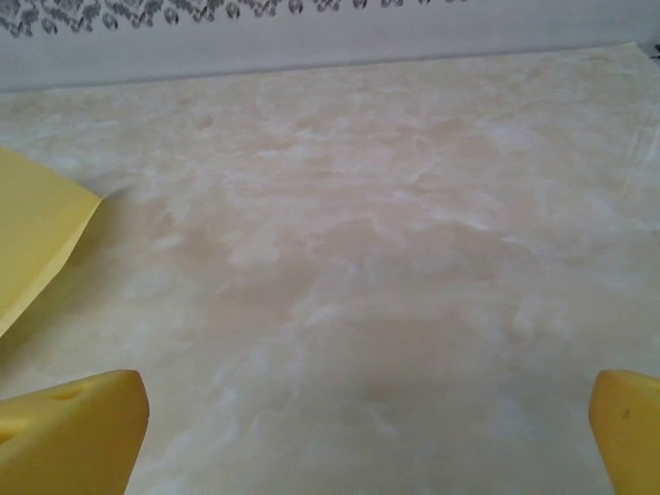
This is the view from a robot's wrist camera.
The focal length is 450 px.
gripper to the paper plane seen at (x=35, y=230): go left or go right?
left

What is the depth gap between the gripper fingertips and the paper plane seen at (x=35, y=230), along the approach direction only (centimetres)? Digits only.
15.4

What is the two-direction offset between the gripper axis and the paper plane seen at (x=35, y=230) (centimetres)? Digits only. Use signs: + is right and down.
(-18.5, 3.9)

